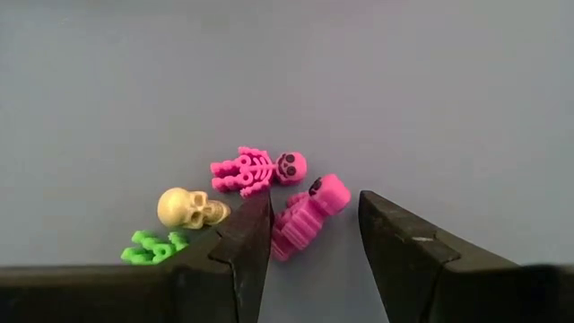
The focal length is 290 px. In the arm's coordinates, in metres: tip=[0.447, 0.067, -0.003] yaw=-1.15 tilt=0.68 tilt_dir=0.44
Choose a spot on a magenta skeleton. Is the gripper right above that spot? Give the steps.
Magenta skeleton: at (308, 216)
Where the gripper would land: (311, 212)
Gap right in the picture ≈ -0.003 m
Gap up in the picture ≈ -0.003 m
Picture right, in the arm's axes = (cos(yaw), sin(yaw)) = (cos(-1.15), sin(-1.15)) = (0.408, -0.913)
Picture up, in the arm's axes = (-sin(yaw), cos(yaw)) = (0.913, 0.408)
Move = gap right × picture right + gap up × picture up = -0.003 × (0.408, -0.913) + (-0.003) × (0.913, 0.408) = (-0.004, 0.002) m
Goal = tip + move = (0.447, 0.067) + (-0.004, 0.002) = (0.443, 0.069) m
Distance to move = √((-0.004)² + 0.002²) = 0.004 m
Lined up (within 0.02 m)? 0.004 < 0.02, so yes
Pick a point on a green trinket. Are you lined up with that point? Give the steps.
Green trinket: at (154, 248)
Where the gripper would land: (311, 212)
Gap right in the picture ≈ -0.054 m
Gap up in the picture ≈ -0.014 m
Picture right, in the arm's axes = (cos(yaw), sin(yaw)) = (cos(-1.15), sin(-1.15)) = (0.408, -0.913)
Picture up, in the arm's axes = (-sin(yaw), cos(yaw)) = (0.913, 0.408)
Move = gap right × picture right + gap up × picture up = -0.054 × (0.408, -0.913) + (-0.014) × (0.913, 0.408) = (-0.035, 0.044) m
Goal = tip + move = (0.447, 0.067) + (-0.035, 0.044) = (0.412, 0.111) m
Distance to move = √((-0.035)² + 0.044²) = 0.056 m
Lined up (within 0.02 m)? 0.056 ≥ 0.02, so no
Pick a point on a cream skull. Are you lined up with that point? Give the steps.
Cream skull: at (191, 208)
Where the gripper would land: (311, 212)
Gap right in the picture ≈ -0.041 m
Gap up in the picture ≈ -0.001 m
Picture right, in the arm's axes = (cos(yaw), sin(yaw)) = (cos(-1.15), sin(-1.15)) = (0.408, -0.913)
Picture up, in the arm's axes = (-sin(yaw), cos(yaw)) = (0.913, 0.408)
Move = gap right × picture right + gap up × picture up = -0.041 × (0.408, -0.913) + (-0.001) × (0.913, 0.408) = (-0.018, 0.037) m
Goal = tip + move = (0.447, 0.067) + (-0.018, 0.037) = (0.429, 0.104) m
Distance to move = √((-0.018)² + 0.037²) = 0.041 m
Lined up (within 0.02 m)? 0.041 ≥ 0.02, so no
